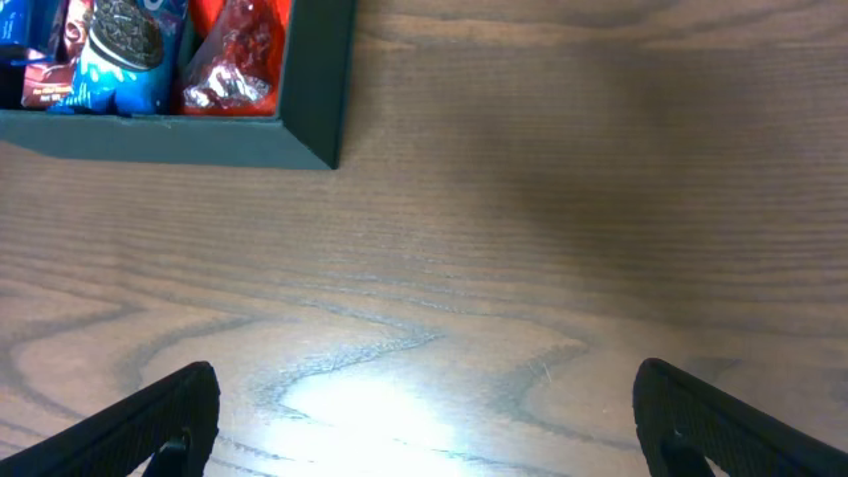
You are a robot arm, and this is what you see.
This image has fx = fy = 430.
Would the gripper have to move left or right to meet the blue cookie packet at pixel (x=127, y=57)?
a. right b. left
b.
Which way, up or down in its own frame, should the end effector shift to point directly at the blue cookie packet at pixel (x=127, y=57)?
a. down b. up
b.
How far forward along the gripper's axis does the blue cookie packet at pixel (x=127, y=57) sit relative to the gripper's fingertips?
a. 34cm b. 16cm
b.
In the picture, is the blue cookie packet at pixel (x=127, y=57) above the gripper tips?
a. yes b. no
a.
